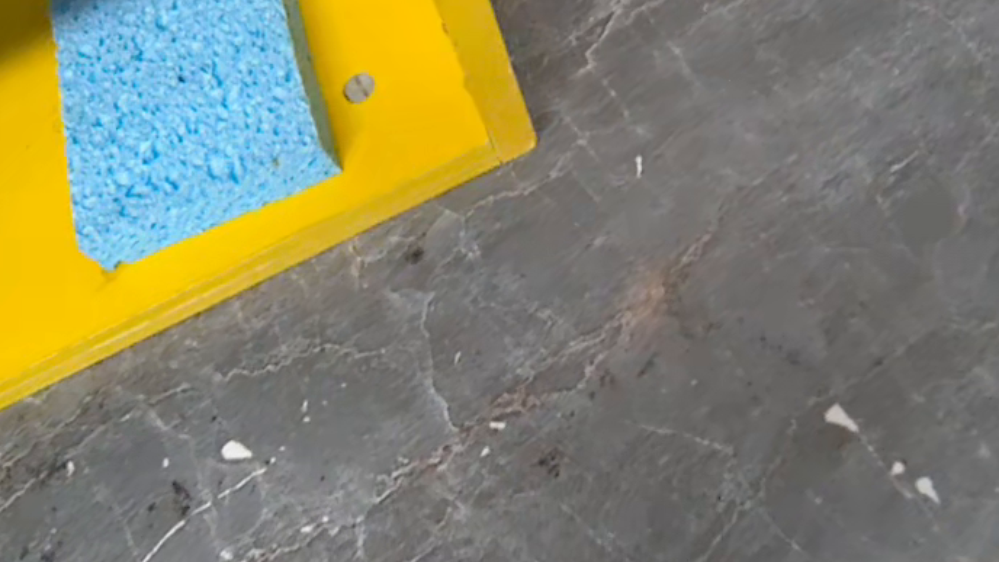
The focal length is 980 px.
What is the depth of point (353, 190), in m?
0.276
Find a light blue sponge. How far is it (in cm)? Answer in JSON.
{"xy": [195, 121], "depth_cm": 27.8}
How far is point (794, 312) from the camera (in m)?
0.248
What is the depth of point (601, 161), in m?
0.275
